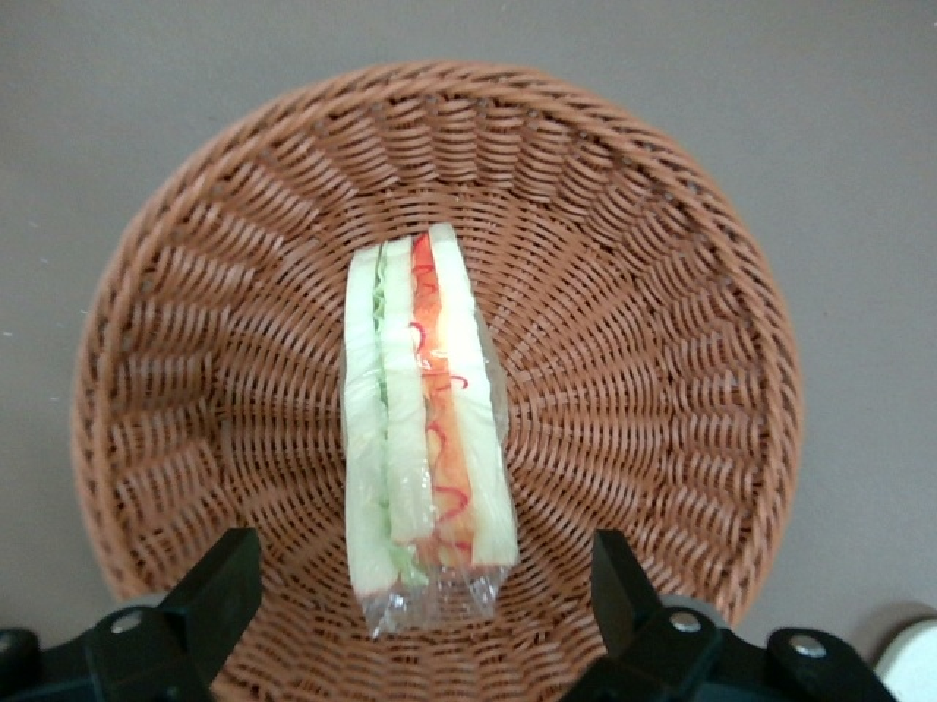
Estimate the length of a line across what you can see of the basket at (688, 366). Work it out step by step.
Real size ≈ 28.8 cm
Edge pixels: (76, 382), (800, 382)
Size in the image = 800 - 76 = 724 px
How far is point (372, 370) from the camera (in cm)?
19.3
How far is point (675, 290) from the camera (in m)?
0.257
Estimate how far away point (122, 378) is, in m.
0.225
